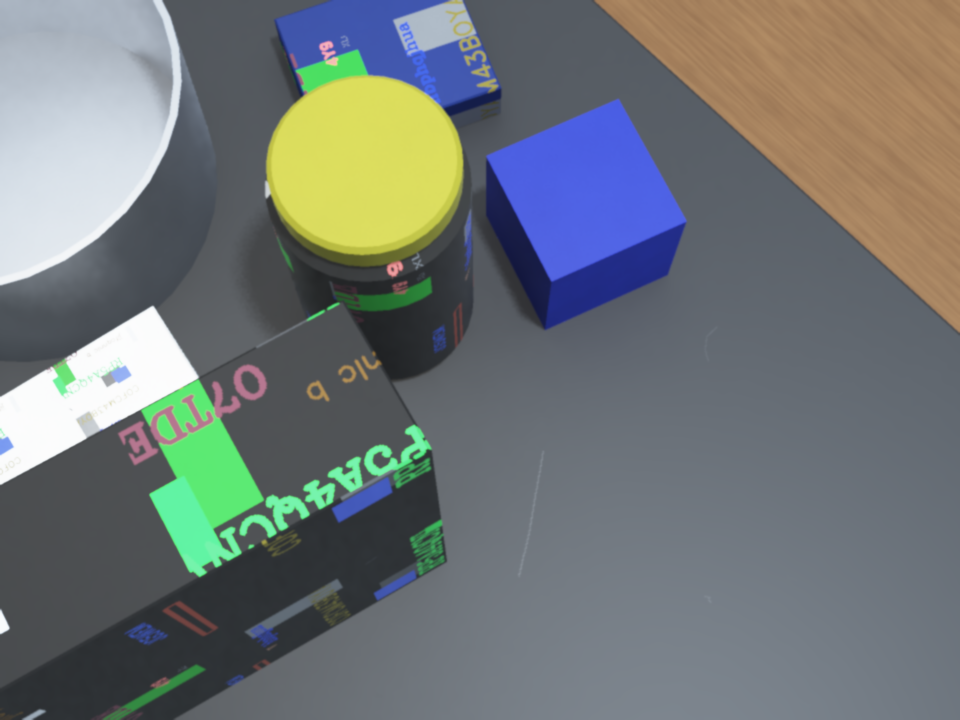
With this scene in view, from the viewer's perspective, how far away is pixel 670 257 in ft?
2.013

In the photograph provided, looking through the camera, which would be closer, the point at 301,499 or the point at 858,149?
the point at 301,499

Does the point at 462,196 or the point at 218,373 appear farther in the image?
the point at 462,196

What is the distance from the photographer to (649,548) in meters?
0.599

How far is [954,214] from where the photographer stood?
148.3cm

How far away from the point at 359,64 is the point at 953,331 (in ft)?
0.951

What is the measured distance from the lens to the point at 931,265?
1466mm

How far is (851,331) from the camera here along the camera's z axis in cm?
62.8

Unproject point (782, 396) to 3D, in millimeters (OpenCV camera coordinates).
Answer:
(132, 16, 619)

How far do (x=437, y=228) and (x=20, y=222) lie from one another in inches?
9.58

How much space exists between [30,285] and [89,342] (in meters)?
0.079

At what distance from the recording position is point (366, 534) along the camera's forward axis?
464mm

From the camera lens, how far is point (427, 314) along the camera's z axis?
1.807ft

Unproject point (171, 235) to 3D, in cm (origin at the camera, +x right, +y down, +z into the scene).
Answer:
(-12.9, -5.2, 59.6)

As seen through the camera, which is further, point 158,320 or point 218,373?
point 158,320

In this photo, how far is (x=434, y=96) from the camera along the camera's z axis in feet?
2.083

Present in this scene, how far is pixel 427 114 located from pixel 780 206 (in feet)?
0.707
